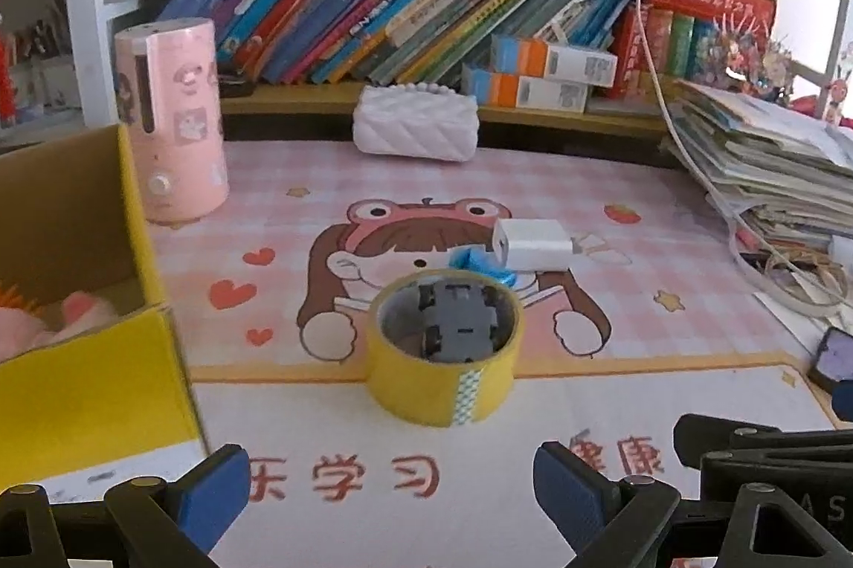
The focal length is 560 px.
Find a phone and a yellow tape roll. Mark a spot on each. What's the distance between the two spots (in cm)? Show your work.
Phone: at (844, 357), depth ≈ 32.4 cm
Yellow tape roll: at (419, 390), depth ≈ 27.4 cm
Difference across the image ≈ 33.5 cm
Depth difference = 32.4 - 27.4 = 5.0 cm
Total distance = √(difference across the image² + depth difference²) = √(33.5² + 5.0²) = 33.9 cm
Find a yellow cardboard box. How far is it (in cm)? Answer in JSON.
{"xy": [63, 192], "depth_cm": 30.6}
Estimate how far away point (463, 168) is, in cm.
55.2
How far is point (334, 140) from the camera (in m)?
0.62
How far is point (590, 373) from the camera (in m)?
0.32
